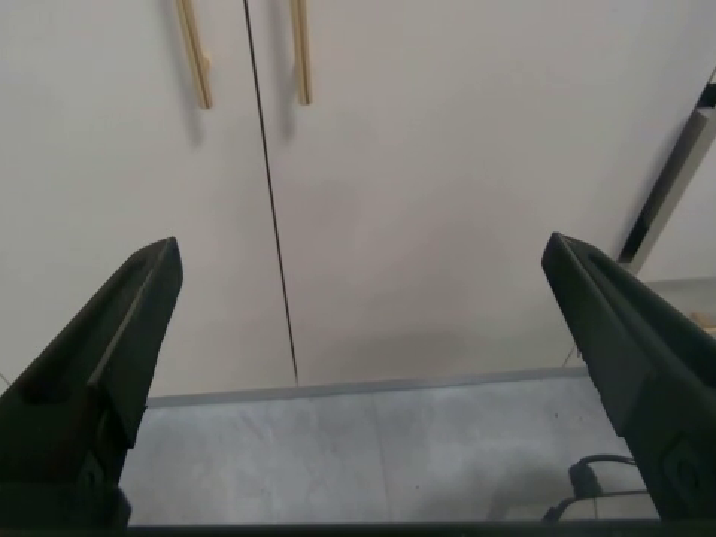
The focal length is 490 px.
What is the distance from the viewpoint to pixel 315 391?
0.791 meters

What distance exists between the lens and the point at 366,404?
2.592 ft

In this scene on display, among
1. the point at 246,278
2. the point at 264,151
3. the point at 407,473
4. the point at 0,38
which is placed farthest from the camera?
the point at 407,473

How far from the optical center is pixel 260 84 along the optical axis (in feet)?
1.371

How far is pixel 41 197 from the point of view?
46.9 cm

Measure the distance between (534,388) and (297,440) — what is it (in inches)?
15.95

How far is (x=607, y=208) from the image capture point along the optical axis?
57.2 cm

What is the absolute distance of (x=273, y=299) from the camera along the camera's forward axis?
0.621 meters

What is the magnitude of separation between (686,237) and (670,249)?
0.84 inches

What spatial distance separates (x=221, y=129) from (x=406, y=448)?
552 mm

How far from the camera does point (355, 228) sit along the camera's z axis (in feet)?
1.809

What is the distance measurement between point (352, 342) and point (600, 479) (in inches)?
17.09

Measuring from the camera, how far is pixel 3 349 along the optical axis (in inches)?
24.95

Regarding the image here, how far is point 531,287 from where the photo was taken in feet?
2.143

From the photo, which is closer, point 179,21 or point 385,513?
point 179,21

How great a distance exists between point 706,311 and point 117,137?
0.772 meters

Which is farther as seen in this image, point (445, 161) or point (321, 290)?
point (321, 290)

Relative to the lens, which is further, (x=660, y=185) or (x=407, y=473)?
(x=407, y=473)

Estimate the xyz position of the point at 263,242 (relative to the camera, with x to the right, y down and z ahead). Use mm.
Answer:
(-109, -29, 550)

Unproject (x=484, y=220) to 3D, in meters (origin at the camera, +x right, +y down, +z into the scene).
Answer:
(0.143, -0.055, 0.563)

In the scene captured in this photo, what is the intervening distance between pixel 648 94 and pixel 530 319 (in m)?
0.334

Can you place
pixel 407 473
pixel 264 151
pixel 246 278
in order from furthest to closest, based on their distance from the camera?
pixel 407 473
pixel 246 278
pixel 264 151

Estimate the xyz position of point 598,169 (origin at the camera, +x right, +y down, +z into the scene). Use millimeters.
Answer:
(257, -106, 533)
